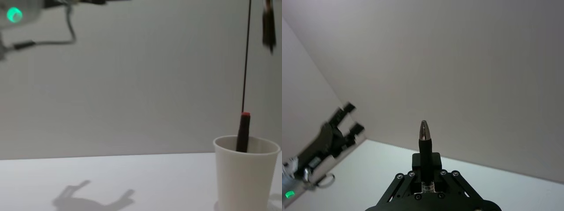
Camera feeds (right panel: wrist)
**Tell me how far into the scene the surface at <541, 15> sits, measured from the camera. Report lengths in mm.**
Roughly 250 millimeters.

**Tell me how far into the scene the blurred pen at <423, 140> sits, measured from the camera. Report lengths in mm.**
Roughly 148 millimeters.

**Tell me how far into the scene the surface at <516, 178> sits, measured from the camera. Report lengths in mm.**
Roughly 467 millimeters.

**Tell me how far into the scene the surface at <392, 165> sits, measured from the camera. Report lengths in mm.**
Roughly 739 millimeters.

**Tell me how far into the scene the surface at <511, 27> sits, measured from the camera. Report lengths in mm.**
Roughly 281 millimeters.

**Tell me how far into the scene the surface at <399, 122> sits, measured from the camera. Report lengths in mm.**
Roughly 701 millimeters.

